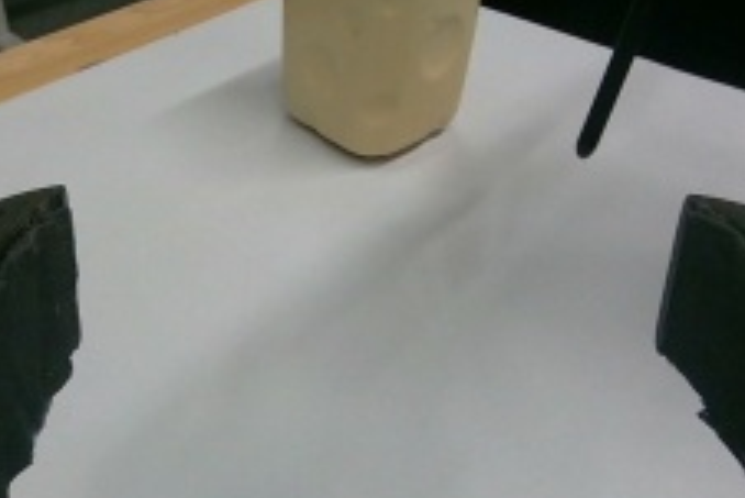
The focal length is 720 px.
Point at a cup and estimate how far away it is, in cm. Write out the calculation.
Pixel: (344, 90)
Edges: (286, 24), (474, 34)
Size in pixels = sqrt((474 - 286)^2 + (34 - 24)^2) = 188 px
Actual size: about 9.8 cm
Depth = focal length * actual size / size in pixels = 720 * 9.8 / 188 = 37.5 cm
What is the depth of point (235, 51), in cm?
49.1
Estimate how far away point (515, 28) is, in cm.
54.4
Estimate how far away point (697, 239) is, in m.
0.080
